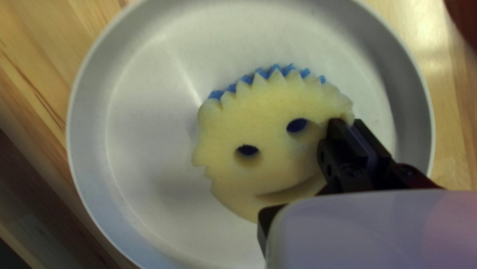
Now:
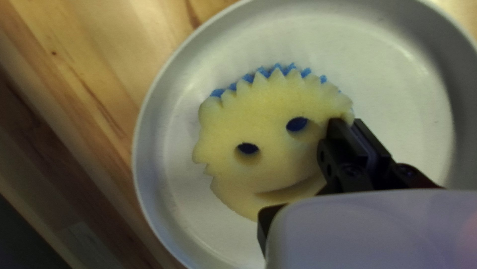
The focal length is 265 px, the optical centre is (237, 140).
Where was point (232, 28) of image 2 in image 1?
[164, 17]
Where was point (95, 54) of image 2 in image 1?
[28, 40]
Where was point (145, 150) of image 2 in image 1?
[81, 140]
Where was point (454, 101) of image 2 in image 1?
[394, 100]
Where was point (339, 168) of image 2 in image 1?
on the gripper
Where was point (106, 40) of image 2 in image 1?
[39, 26]
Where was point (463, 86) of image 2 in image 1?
[400, 86]
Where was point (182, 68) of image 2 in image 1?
[115, 57]
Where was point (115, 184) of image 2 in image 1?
[59, 174]
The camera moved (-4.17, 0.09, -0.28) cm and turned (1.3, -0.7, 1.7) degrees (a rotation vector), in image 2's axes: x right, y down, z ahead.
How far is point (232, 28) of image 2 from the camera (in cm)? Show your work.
Same point in image 1: (164, 17)
Lens distortion: small
With the camera's turn undone = (164, 17) rotated by (-1.3, 0.7, -1.7) degrees = (165, 27)
Parallax in x = 165 − 232 = -67 px
Pixels from centre = 165 − 237 = -72 px
Depth = (focal length × move right − pixels from centre × move ahead) ÷ parallax = (265 × (-4.17) − (-72) × (-0.28)) ÷ (-67) = (-1105.05 − 20.16) ÷ (-67) = -1125.21 ÷ (-67) = 16.8 cm
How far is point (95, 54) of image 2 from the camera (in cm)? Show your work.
Same point in image 1: (28, 40)
Lens distortion: small
With the camera's turn undone = (28, 40) rotated by (-1.3, 0.7, -1.7) degrees = (32, 54)
Parallax in x = 32 − 95 = -63 px
Pixels from centre = 32 − 237 = -205 px
Depth = (focal length × move right − pixels from centre × move ahead) ÷ parallax = (265 × (-4.17) − (-205) × (-0.28)) ÷ (-63) = (-1105.05 − 57.4) ÷ (-63) = -1162.45 ÷ (-63) = 18.5 cm
